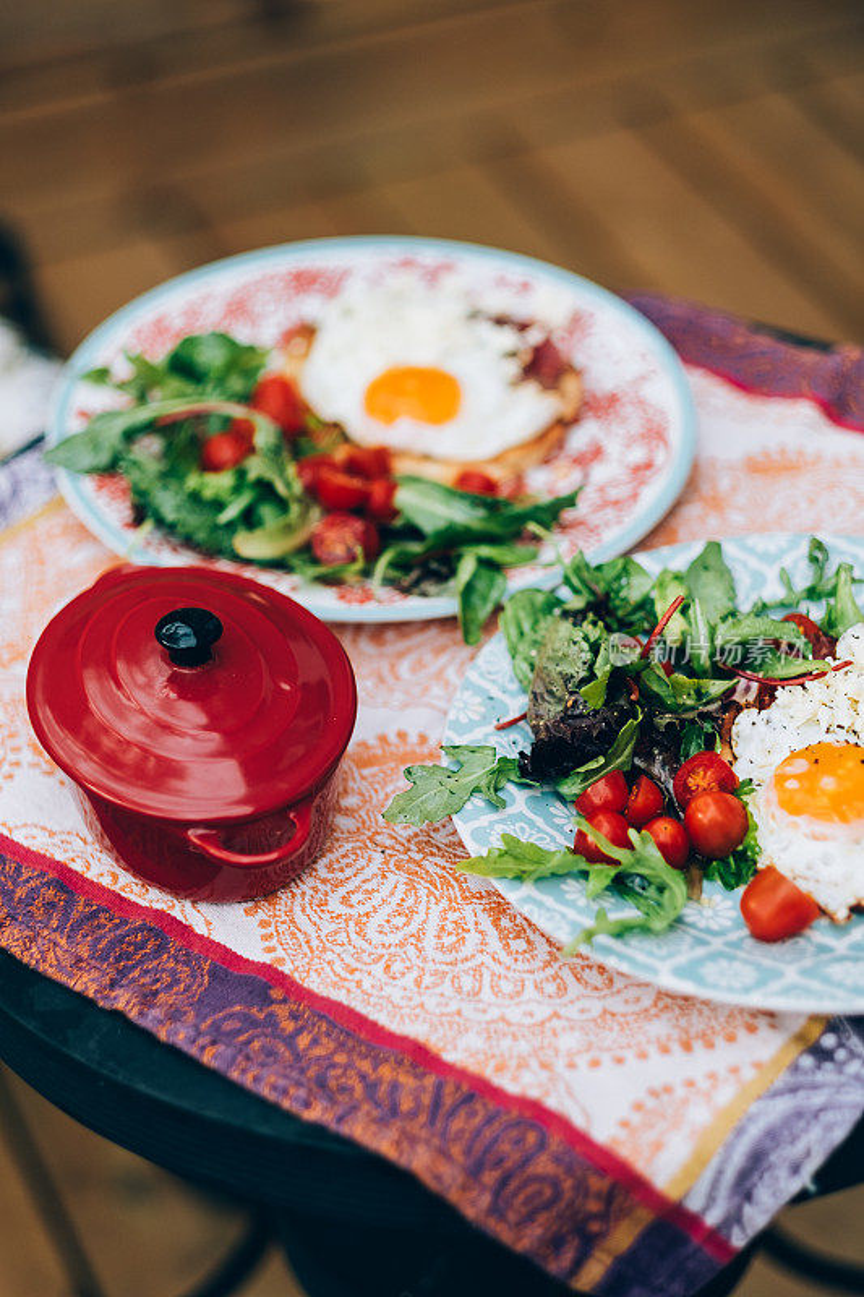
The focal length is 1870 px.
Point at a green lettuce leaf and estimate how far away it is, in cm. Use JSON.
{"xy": [620, 876], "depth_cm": 58.3}
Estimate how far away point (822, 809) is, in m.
0.564
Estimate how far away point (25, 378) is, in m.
1.006
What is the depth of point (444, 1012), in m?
0.579
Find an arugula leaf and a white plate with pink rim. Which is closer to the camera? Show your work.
Arugula leaf: at (133, 422), depth ≈ 74.2 cm
White plate with pink rim: at (295, 289), depth ≈ 86.5 cm
Comparison: 74.2 < 86.5
Closer: arugula leaf
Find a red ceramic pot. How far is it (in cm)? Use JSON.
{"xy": [196, 725], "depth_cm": 57.0}
